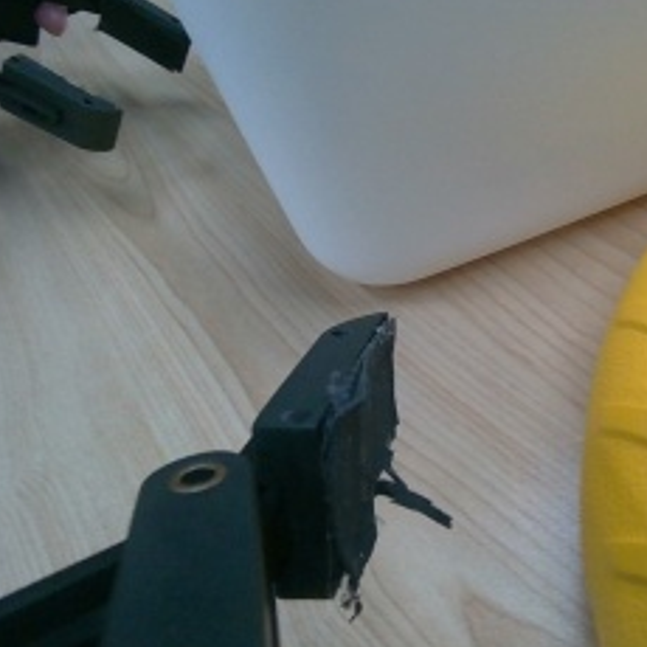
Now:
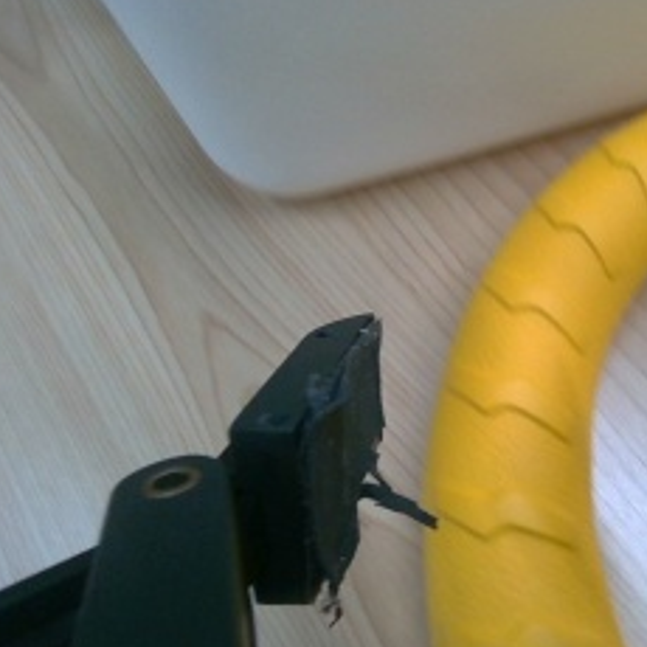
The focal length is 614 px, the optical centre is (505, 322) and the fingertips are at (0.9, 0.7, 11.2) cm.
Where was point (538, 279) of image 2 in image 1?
out of view
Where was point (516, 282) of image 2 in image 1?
out of view
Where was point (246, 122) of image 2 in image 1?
[348, 200]
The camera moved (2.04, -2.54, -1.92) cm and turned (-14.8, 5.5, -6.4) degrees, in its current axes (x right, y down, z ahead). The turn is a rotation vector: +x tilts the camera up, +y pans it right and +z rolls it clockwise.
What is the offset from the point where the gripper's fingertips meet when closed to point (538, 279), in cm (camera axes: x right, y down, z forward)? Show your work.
Same point in image 1: out of view, so can't triangulate
Estimated depth ~ 15.5 cm
Right of the camera = (x - centre x) * depth / focal length = (538 - 505) * 15.5 / 614 = 0.8 cm
Down from the camera = (y - centre y) * depth / focal length = (279 - 322) * 15.5 / 614 = -1.1 cm
Offset = (right, down, depth) - fingertips = (0.8, -1.1, 15.5) - (0.9, 0.7, 11.2) = (-0.1, -1.8, 4.3) cm
If I closed now, would that point be between the fingertips? no
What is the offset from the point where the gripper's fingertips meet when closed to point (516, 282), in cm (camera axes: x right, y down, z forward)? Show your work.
Same point in image 1: out of view, so can't triangulate
Estimated depth ~ 15.6 cm
Right of the camera = (x - centre x) * depth / focal length = (516 - 505) * 15.6 / 614 = 0.3 cm
Down from the camera = (y - centre y) * depth / focal length = (282 - 322) * 15.6 / 614 = -1.0 cm
Offset = (right, down, depth) - fingertips = (0.3, -1.0, 15.6) - (0.9, 0.7, 11.2) = (-0.6, -1.7, 4.4) cm
If I closed now, would that point be between the fingertips? no
